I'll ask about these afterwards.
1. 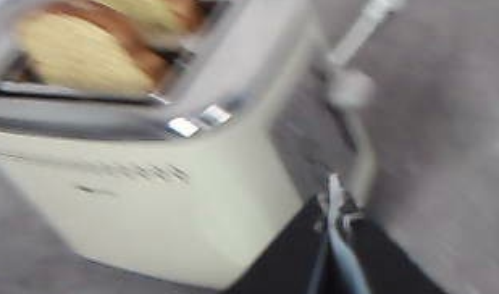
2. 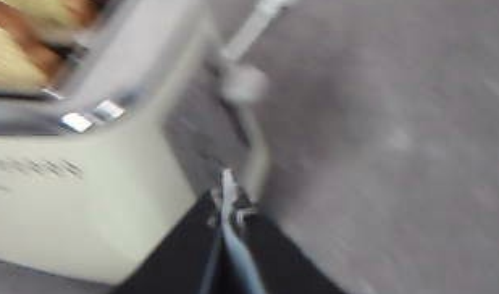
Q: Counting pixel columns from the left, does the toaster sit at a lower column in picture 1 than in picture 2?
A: no
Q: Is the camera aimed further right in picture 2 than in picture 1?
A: yes
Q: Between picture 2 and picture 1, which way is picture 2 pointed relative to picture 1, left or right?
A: right
